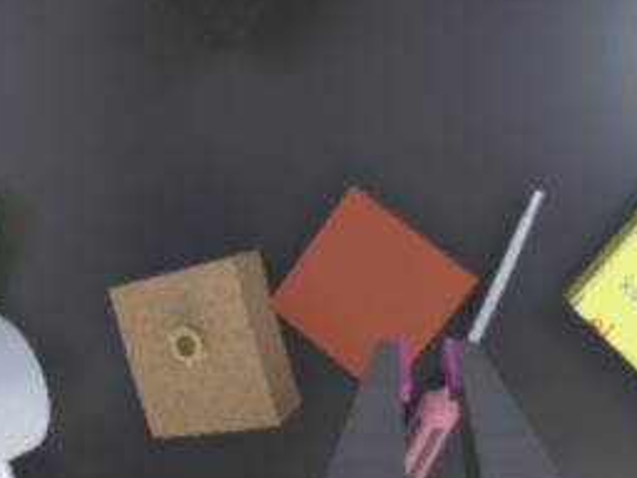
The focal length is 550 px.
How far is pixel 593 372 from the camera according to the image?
18.2 cm

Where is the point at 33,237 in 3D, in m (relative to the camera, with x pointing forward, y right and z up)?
(0.254, -0.145, -0.002)

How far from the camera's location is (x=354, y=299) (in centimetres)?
19.9

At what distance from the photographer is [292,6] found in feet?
0.675

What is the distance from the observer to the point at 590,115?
0.176 metres

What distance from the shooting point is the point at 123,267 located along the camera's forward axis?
238 millimetres

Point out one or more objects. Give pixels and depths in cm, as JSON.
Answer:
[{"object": "box", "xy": [232, 364], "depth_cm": 19.6}, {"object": "nut", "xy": [182, 349], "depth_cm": 19.7}, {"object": "screwdriver", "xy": [434, 407], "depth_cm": 18.6}, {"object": "tile", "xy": [369, 285], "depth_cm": 19.7}]

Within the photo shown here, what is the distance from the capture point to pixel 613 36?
171mm

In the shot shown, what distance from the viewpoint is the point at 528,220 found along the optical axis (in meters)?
0.177

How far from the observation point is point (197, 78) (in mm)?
220
